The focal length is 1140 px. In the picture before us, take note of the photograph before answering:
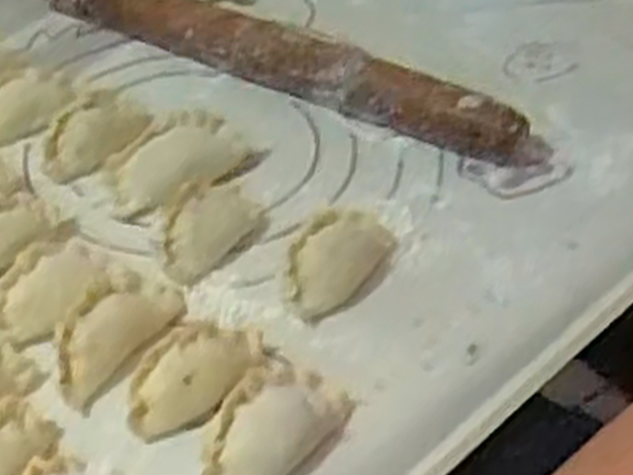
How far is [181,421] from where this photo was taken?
15.77 inches

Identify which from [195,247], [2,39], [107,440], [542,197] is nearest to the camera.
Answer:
[107,440]

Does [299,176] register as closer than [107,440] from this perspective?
No

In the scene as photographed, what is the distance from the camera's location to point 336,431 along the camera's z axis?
0.403 m

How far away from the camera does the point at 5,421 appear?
15.40 inches

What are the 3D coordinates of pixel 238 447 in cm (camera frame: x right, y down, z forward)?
(-2.6, 7.1, 38.6)

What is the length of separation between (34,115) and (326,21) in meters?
0.170

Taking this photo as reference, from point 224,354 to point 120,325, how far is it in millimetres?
44

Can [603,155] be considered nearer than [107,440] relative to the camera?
No

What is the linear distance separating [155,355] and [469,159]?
7.43 inches

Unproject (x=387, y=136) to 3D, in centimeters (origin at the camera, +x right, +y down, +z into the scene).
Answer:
(3.3, -4.7, 53.0)

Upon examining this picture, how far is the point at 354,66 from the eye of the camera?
0.538 metres

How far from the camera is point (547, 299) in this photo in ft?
1.534

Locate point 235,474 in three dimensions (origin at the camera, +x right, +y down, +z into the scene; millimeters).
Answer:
(-27, 79, 382)

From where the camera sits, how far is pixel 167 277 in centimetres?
45.5

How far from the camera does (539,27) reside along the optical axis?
616 mm

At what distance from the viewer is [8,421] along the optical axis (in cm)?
39.3

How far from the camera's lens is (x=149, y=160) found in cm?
49.7

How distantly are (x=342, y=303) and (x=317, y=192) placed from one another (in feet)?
0.236

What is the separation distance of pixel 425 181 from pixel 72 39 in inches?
8.45

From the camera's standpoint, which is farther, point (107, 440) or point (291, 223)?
point (291, 223)

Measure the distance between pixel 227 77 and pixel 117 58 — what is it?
0.061m

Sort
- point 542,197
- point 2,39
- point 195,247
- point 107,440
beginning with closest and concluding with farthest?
point 107,440
point 195,247
point 542,197
point 2,39
